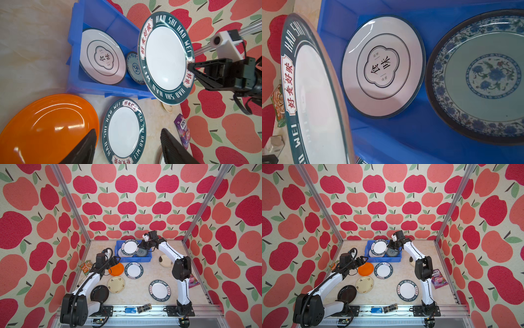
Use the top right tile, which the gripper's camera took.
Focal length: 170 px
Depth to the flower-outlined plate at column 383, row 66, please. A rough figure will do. 31 centimetres
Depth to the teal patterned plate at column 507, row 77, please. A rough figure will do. 24 centimetres
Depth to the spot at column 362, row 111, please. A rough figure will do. 31 centimetres
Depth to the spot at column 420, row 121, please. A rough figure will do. 28 centimetres
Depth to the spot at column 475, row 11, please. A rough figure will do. 27 centimetres
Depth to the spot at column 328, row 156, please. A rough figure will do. 14 centimetres
